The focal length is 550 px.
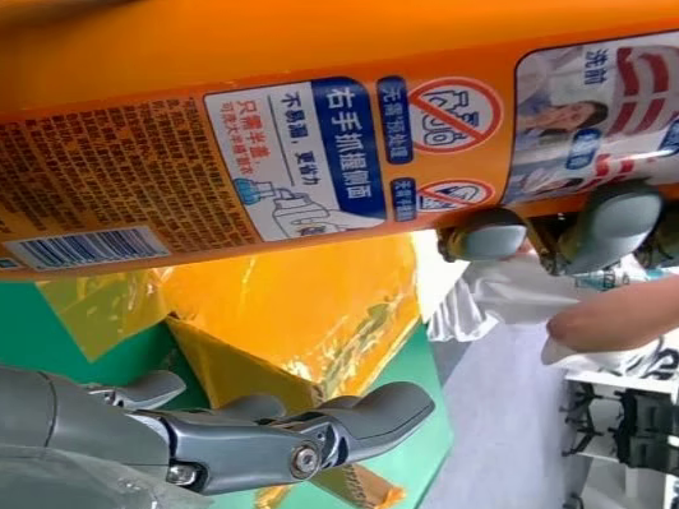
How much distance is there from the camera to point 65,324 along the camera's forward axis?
0.278 metres

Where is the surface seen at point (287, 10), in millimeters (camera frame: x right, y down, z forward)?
(-10, -44, 100)

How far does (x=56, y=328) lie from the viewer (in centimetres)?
27.4

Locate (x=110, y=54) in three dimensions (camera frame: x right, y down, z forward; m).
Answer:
(-0.042, -0.037, 0.097)

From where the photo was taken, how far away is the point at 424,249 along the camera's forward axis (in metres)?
0.750

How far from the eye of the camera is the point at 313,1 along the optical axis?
0.100 meters

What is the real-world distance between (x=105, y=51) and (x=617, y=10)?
9.1 cm

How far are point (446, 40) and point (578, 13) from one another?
24 millimetres

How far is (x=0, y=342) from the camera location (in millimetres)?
248

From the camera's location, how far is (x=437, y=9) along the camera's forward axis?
102 mm

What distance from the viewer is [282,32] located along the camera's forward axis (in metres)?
0.100

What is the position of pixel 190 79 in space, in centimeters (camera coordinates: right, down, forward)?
(-2.7, -3.2, 9.9)

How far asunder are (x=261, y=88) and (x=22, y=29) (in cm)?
4.6

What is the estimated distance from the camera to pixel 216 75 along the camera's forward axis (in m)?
0.099

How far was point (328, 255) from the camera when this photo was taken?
19.86 inches
